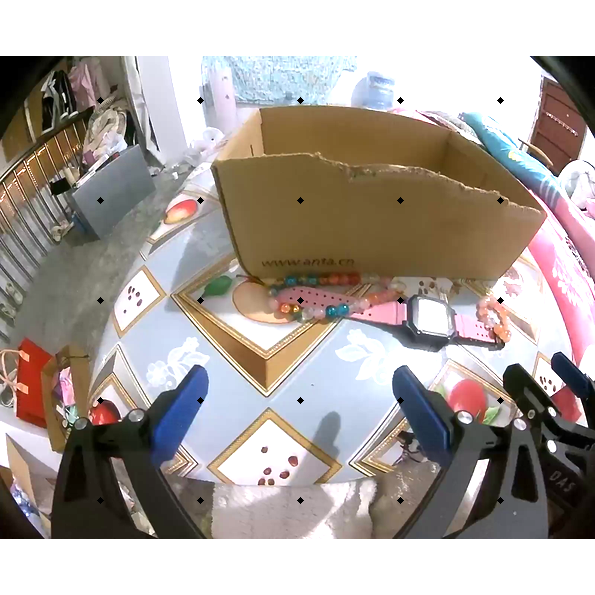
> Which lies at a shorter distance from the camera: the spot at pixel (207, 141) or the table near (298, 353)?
table near (298, 353)
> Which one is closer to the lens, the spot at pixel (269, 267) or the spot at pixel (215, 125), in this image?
spot at pixel (269, 267)
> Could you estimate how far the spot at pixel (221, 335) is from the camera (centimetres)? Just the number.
17.4
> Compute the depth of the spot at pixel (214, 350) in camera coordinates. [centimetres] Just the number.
16.8
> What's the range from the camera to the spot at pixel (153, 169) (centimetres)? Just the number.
136.6
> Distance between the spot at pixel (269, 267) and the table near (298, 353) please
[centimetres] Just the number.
7.5
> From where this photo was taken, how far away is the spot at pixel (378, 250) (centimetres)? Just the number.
17.0
